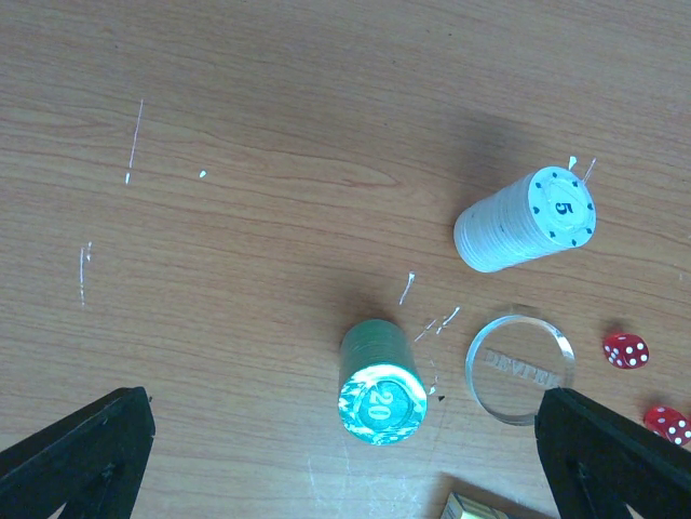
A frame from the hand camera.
Query: Operator question: is the red die near (627, 351) to the gripper's left in this view?
Result: no
Query: Report the distance the red die near (627, 351) lies ahead of the fingertips along the gripper's heading. Answer in a sentence.
Result: Along the tool axis, the red die near (627, 351) sits beyond the tool tip by 11.8 cm.
